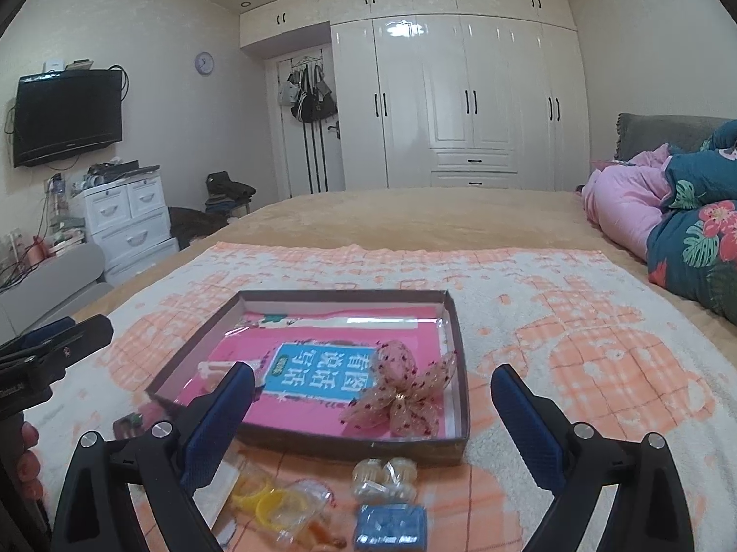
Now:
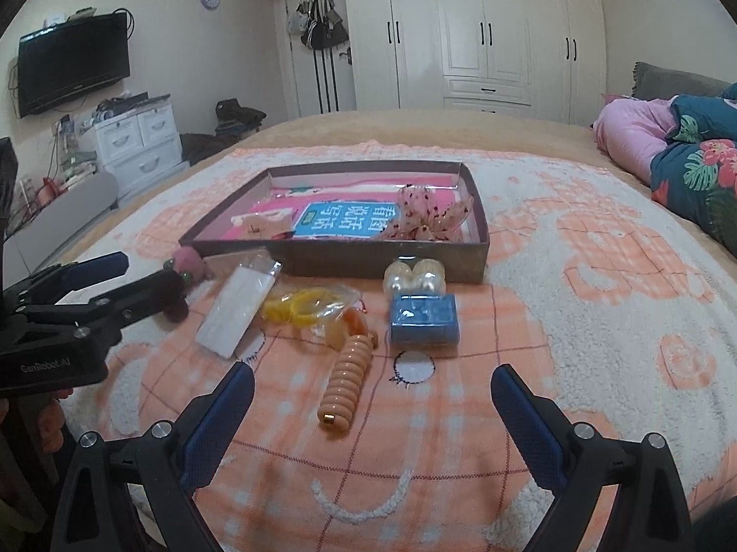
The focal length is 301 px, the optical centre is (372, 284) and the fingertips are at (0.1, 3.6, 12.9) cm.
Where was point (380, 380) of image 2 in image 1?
out of view
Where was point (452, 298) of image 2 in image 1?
[422, 507]
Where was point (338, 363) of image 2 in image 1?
out of view
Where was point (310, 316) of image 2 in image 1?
[276, 525]
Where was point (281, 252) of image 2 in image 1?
[245, 431]
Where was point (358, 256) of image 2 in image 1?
[325, 447]
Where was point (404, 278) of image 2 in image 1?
[372, 483]
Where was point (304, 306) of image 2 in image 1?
[270, 511]
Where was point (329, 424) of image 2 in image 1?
out of view
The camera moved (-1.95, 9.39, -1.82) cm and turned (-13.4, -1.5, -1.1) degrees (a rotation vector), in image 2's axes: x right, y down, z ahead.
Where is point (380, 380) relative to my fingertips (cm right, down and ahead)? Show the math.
Same point in image 1: out of view, so can't triangulate
Depth: about 16.9 cm
Right of the camera: about 0.4 cm
Down from the camera: about 5.6 cm
Offset = (right, down, depth) - fingertips = (0.4, 5.6, 16.9) - (0.1, 3.6, 12.9) = (0.3, 2.0, 4.0) cm
Is that point where the fingertips would close? no
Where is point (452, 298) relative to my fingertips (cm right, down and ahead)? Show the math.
Same point in image 1: (422, 507)
Lens distortion: too large to triangulate
Depth: about 18.9 cm
Right of the camera: about 5.2 cm
Down from the camera: about 0.9 cm
Offset = (right, down, depth) - fingertips = (5.2, 0.9, 18.9) - (0.1, 3.6, 12.9) = (5.1, -2.7, 6.0) cm
Is that point where the fingertips would close? no
